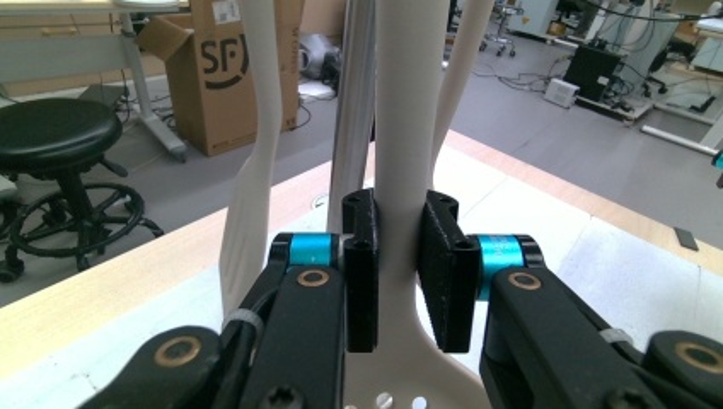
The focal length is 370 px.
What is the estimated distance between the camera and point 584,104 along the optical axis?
9.080 feet

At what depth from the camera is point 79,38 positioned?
1475 millimetres

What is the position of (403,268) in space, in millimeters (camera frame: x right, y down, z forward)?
(11, 17, 99)

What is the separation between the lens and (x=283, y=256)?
0.264 feet

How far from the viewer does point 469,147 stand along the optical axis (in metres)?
0.635

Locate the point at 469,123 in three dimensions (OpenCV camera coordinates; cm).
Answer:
(68.5, -51.2, 235.1)

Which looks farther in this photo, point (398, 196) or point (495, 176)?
point (495, 176)

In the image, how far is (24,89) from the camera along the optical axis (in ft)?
5.143

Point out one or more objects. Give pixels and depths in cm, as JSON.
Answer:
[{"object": "black stool", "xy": [60, 135], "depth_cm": 86.8}]

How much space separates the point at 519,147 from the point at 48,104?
6.903 feet

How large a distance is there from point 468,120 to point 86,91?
81.74 inches

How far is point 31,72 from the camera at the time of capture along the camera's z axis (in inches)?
56.42

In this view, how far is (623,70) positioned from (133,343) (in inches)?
134.13

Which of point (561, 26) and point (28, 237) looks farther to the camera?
point (561, 26)

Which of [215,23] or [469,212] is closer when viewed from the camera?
[469,212]

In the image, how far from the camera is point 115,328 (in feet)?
0.965

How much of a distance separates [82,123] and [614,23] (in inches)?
135.74

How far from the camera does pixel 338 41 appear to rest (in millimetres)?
3162
